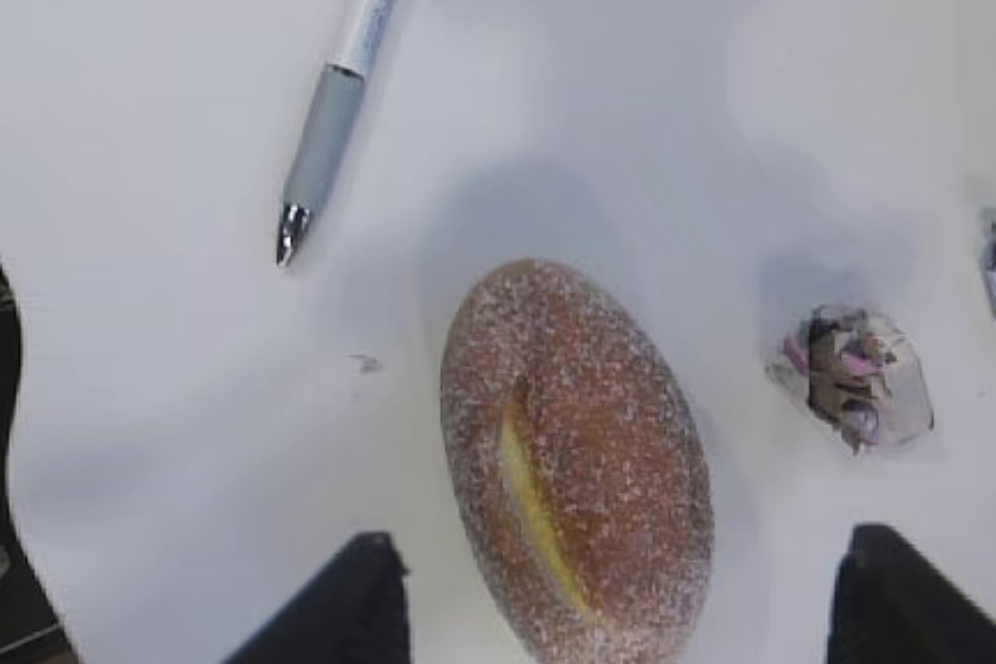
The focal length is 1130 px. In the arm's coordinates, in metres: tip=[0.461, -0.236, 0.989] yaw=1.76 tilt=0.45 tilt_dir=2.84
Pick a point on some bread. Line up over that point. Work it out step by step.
Bread: at (579, 471)
Where the gripper would land: (461, 409)
Offset right in the picture: about 0.026 m
Offset up in the picture: about -0.014 m
Picture right, in the arm's axes = (cos(yaw), sin(yaw)) = (cos(1.76), sin(1.76)) = (-0.188, 0.982)
Picture up, in the arm's axes = (-sin(yaw), cos(yaw)) = (-0.982, -0.188)
Move = offset right * picture right + offset up * picture up = 0.026 * (-0.188, 0.982) + (-0.014) * (-0.982, -0.188) = (0.009, 0.028) m
Target = tip + move = (0.461, -0.236) + (0.009, 0.028) = (0.470, -0.208) m
Distance to move = sqrt(0.009^2 + 0.028^2) = 0.029 m
Already lined up (within 0.02 m)? 0.029 >= 0.02, so no
